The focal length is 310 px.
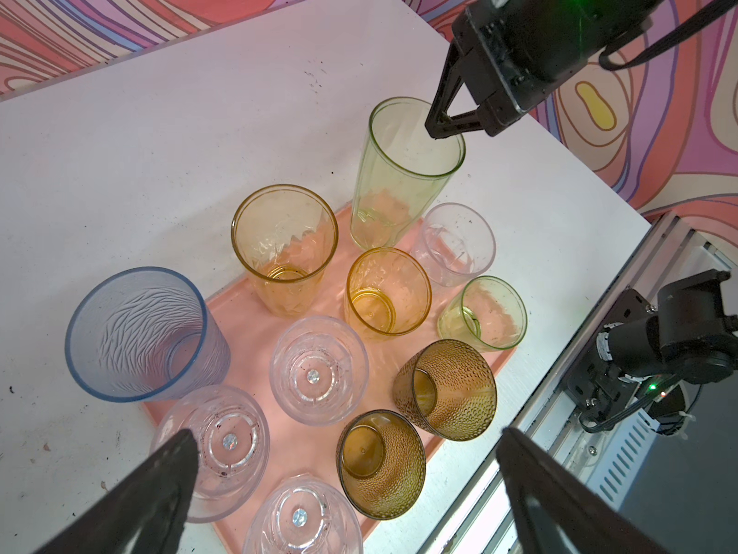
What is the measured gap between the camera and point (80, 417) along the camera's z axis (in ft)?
0.904

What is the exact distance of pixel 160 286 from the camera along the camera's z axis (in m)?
0.222

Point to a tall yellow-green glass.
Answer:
(405, 177)

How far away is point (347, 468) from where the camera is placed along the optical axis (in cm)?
30.8

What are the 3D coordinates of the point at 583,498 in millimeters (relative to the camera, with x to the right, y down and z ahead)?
(46, 45, 72)

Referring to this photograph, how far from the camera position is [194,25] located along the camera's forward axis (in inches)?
19.89

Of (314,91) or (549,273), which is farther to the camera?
(314,91)

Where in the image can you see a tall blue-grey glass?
[141, 331]

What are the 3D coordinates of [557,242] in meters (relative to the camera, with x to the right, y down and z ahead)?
(0.280, -0.049, 0.489)

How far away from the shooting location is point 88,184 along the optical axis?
357 millimetres

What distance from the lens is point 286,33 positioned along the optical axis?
21.06 inches

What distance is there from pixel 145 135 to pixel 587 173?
69.6cm

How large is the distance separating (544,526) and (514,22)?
9.01 inches

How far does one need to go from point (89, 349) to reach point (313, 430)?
0.669ft

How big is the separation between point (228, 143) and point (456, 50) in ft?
1.098

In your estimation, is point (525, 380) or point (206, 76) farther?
point (206, 76)

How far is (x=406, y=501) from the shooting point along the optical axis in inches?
9.78

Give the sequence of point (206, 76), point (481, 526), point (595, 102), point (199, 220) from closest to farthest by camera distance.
point (481, 526) → point (199, 220) → point (206, 76) → point (595, 102)

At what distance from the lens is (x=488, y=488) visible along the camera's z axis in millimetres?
339
